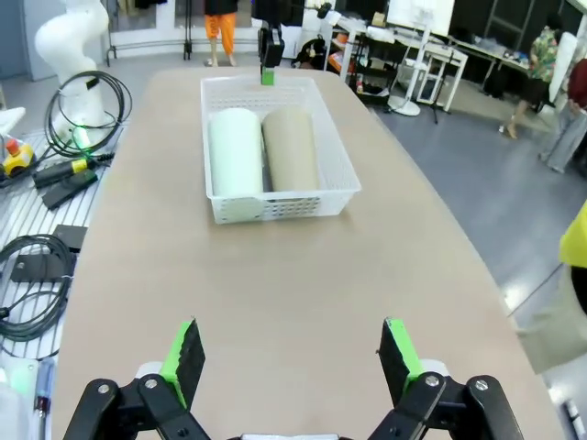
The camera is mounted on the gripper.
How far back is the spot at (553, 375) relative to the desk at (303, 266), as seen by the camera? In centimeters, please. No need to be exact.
80 cm.

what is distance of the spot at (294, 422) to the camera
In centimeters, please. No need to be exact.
29 cm.

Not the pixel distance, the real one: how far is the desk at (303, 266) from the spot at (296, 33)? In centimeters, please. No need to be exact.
397 cm.

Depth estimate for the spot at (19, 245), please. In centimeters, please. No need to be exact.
52 cm.

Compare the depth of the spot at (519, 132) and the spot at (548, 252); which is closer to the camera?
The spot at (548, 252).

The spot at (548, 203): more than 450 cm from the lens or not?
No.

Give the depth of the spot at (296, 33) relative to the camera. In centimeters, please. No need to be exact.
355 cm.

